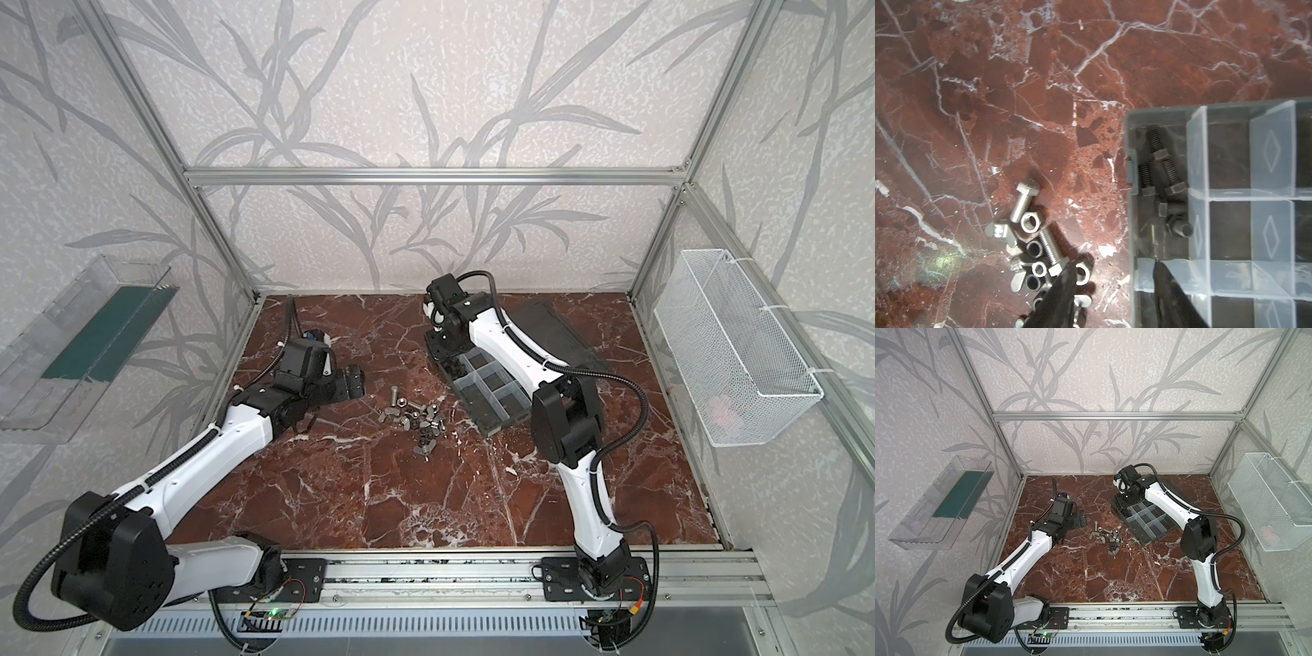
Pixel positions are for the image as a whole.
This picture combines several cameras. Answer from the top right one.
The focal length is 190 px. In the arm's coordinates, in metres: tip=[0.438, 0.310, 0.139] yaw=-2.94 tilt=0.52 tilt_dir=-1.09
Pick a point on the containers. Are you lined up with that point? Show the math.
Containers: pixel (1196, 148)
Where the gripper would land: (1127, 213)
Error right in the picture ~ 0.068 m
Error up in the picture ~ 0.067 m
Picture right, in the arm's axes = (cos(yaw), sin(yaw)) = (cos(-2.94), sin(-2.94)) = (-0.980, -0.200)
Picture up, in the arm's axes = (-sin(yaw), cos(yaw)) = (0.200, -0.980)
Move = error right * picture right + error up * picture up = 0.068 * (-0.980, -0.200) + 0.067 * (0.200, -0.980) = (-0.053, -0.079) m
Goal = tip + move = (0.438, 0.310) + (-0.053, -0.079) = (0.385, 0.231) m
Distance to move = sqrt((-0.053)**2 + (-0.079)**2) = 0.095 m
Lined up (within 0.02 m)? 0.095 >= 0.02, so no
